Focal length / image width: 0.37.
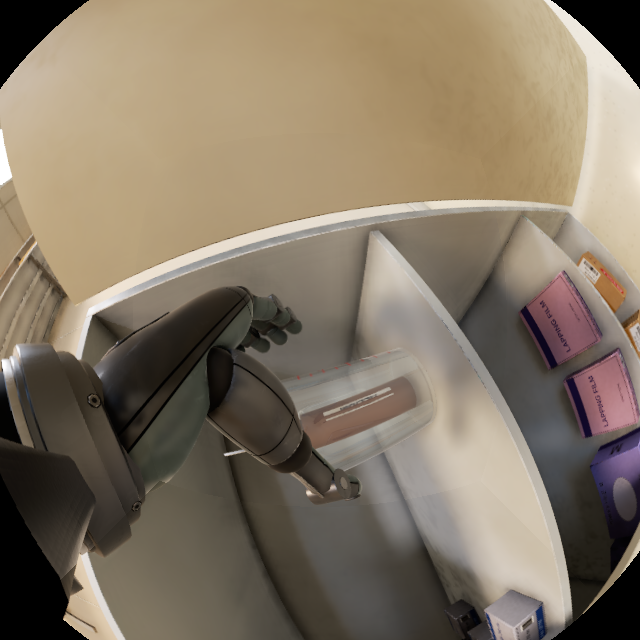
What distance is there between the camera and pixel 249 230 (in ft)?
0.660

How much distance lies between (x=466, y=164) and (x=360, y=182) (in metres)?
0.157

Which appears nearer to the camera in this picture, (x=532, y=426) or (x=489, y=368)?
(x=532, y=426)

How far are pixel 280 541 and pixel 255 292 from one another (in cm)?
50.1

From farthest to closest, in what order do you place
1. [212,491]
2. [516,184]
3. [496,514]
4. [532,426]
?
[532,426], [212,491], [516,184], [496,514]

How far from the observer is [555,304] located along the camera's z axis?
0.275 m

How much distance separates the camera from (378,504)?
38.5 cm

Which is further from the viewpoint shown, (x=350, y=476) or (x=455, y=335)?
(x=455, y=335)

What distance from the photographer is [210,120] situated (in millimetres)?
124

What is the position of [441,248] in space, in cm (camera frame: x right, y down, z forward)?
(18.4, -10.8, 31.6)

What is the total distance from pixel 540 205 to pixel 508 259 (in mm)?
452

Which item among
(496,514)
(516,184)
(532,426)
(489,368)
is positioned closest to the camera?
(496,514)

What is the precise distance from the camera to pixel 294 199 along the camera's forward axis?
0.196 meters

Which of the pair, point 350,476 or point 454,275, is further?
point 454,275

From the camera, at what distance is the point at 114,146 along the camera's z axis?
101 mm

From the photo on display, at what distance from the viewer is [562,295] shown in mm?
256

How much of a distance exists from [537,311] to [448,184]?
1.027 feet

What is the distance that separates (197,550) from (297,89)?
0.515 meters

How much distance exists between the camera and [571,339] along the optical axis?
0.250m

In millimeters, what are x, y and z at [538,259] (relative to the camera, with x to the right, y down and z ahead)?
(414, -115, 306)

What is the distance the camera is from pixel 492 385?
141mm

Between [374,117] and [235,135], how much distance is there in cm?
12.5

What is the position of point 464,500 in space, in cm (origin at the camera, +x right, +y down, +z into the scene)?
(16.3, 20.3, 17.8)
